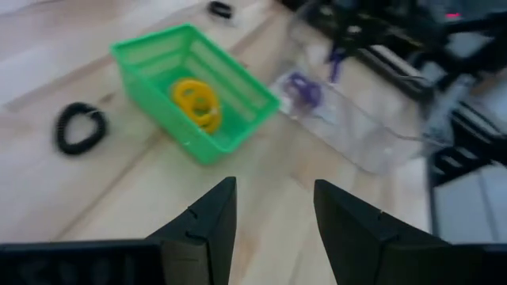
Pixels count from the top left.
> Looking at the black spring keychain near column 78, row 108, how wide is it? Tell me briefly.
Around 5.3 centimeters, I'd say.
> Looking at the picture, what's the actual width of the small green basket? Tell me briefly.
Close to 15.8 centimeters.
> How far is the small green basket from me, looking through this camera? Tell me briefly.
Roughly 32.7 centimeters.
